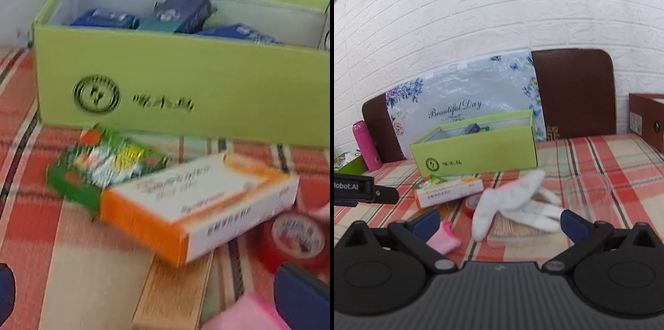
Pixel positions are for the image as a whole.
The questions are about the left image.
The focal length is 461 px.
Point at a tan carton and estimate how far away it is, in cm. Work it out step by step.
Location: (171, 306)
Endpoints: (141, 293), (203, 308)
Apparent span = sqrt((203 - 141)^2 + (308 - 293)^2) = 64 px
Actual span ≈ 3.2 cm
Depth = focal length * actual span / apparent span = 461 * 3.2 / 64 = 23.1 cm
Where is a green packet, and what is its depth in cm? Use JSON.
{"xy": [105, 164], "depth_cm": 31.1}
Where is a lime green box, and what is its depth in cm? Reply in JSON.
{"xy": [211, 96], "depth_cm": 34.4}
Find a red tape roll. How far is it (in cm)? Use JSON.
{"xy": [298, 242], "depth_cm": 27.0}
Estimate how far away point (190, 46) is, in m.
0.32
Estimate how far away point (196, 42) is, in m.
0.31
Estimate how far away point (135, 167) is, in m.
0.31
